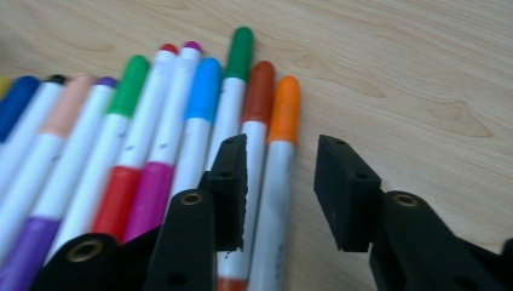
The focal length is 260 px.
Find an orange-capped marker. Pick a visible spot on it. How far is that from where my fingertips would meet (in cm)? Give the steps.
Where the fingertips would meet: pixel (276, 160), depth ≈ 11.2 cm
Orange-capped marker: pixel (267, 261), depth ≈ 12.1 cm
Ahead = object depth - fingertip depth = 12.1 - 11.2 = 0.9 cm
Right of the fingertips ≈ -0.3 cm
Down from the fingertips ≈ 4.7 cm
Straight-line distance = √(ahead² + right² + down²) = √(0.9² + (-0.3)² + 4.7²) = 4.8 cm
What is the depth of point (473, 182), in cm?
15.0
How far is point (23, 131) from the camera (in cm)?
15.0
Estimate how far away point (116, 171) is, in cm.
13.9
